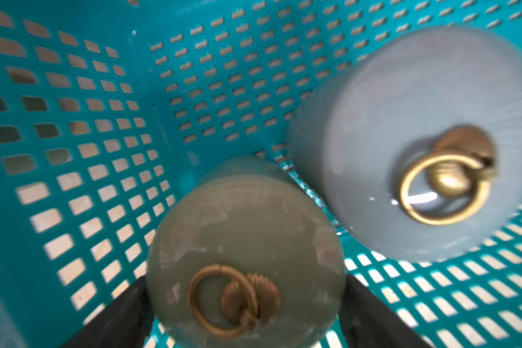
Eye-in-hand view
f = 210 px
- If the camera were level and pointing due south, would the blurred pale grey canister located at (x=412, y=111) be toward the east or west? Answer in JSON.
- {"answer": "west"}
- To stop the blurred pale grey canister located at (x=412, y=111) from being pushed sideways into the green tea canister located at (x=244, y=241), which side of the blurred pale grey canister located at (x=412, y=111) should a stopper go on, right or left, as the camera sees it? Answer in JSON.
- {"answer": "left"}
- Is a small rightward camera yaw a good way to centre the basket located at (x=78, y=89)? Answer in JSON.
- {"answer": "no"}
